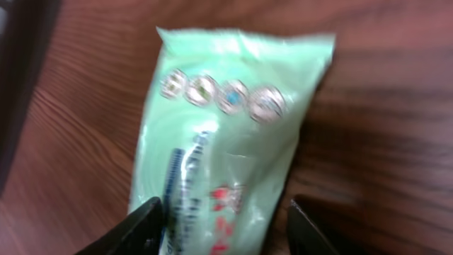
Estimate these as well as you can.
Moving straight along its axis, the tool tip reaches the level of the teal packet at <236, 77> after 0.8 inches.
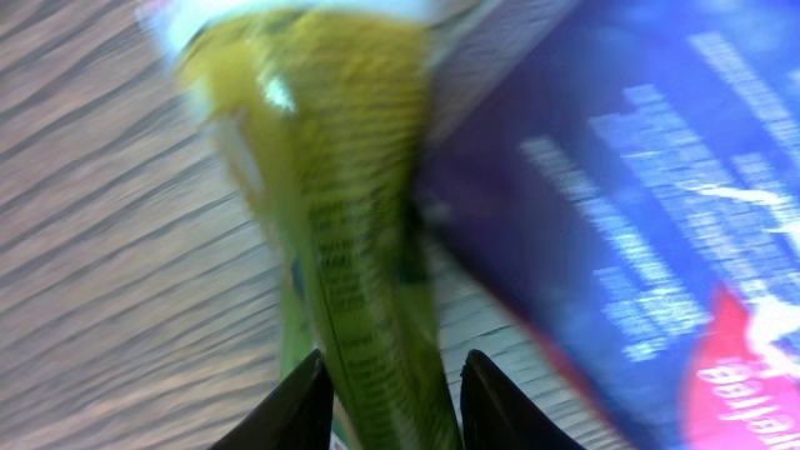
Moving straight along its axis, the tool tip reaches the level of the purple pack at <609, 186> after 1.6 inches.
